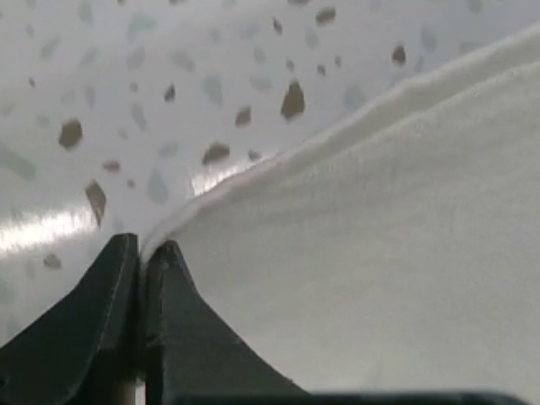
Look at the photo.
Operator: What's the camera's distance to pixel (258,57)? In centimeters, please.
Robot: 40.3
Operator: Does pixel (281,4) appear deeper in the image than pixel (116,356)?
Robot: Yes
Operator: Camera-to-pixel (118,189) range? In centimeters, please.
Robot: 38.9
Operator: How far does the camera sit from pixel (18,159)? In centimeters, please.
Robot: 38.3
